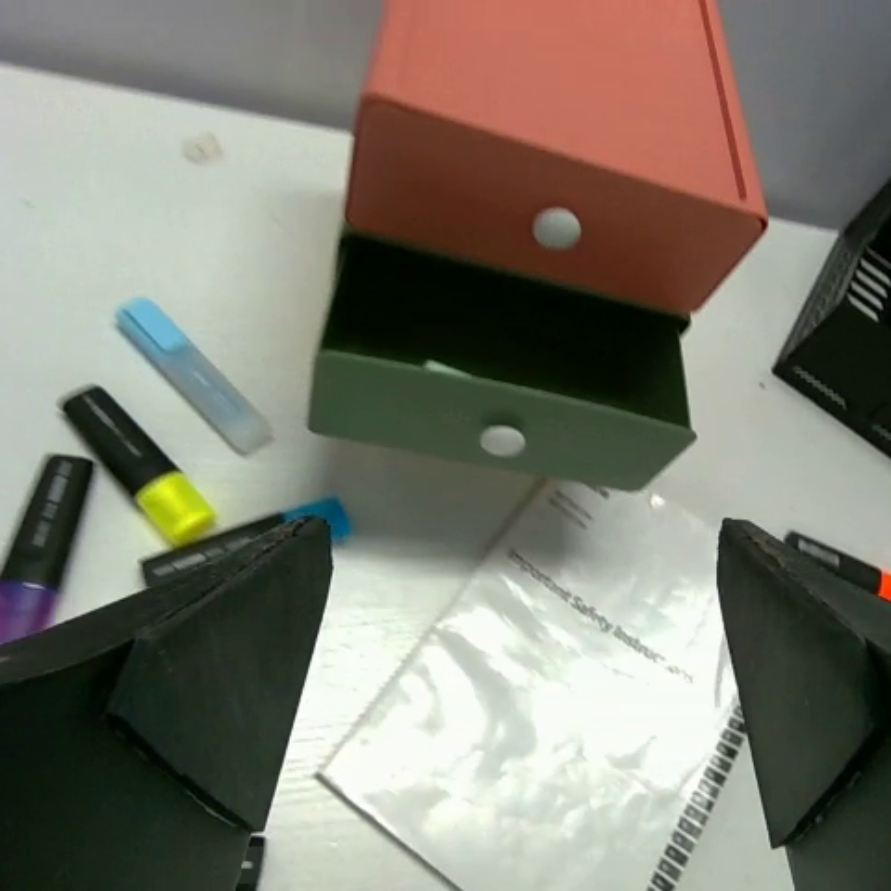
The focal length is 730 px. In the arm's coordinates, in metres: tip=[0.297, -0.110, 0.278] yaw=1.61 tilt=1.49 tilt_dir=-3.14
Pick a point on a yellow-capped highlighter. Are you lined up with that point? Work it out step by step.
Yellow-capped highlighter: at (125, 450)
Going straight down, the gripper lands at: (339, 769)
Gap right in the picture ≈ -0.138 m
Gap up in the picture ≈ 0.147 m
Picture right, in the arm's axes = (cos(yaw), sin(yaw)) = (cos(1.61), sin(1.61)) = (-0.039, 0.999)
Picture up, in the arm's axes = (-sin(yaw), cos(yaw)) = (-0.999, -0.039)
Move = gap right × picture right + gap up × picture up = -0.138 × (-0.039, 0.999) + 0.147 × (-0.999, -0.039) = (-0.141, -0.144) m
Goal = tip + move = (0.297, -0.110) + (-0.141, -0.144) = (0.156, -0.254) m
Distance to move = √((-0.141)² + (-0.144)²) = 0.202 m
Lined up (within 0.02 m)? 0.202 ≥ 0.02, so no
